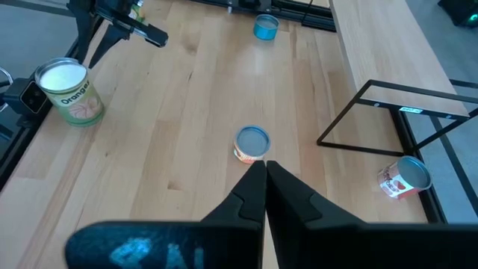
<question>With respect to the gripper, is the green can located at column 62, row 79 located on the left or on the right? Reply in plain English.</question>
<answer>To line up with the green can located at column 62, row 79, the gripper must shift left.</answer>
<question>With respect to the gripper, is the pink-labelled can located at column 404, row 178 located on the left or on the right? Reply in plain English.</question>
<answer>To line up with the pink-labelled can located at column 404, row 178, the gripper must shift right.</answer>
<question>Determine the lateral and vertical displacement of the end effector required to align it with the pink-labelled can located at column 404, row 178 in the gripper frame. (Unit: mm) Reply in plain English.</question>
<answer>Aligning the claw with the pink-labelled can located at column 404, row 178 in the gripper's frame takes 284 millimeters right and 168 millimeters down.</answer>
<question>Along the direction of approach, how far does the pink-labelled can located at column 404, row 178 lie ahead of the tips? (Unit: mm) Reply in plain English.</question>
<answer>The pink-labelled can located at column 404, row 178 lies ahead of the gripper tips, along the gripper axis, by 268 millimeters.</answer>
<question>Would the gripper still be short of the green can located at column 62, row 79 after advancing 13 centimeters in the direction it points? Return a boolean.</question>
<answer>true</answer>
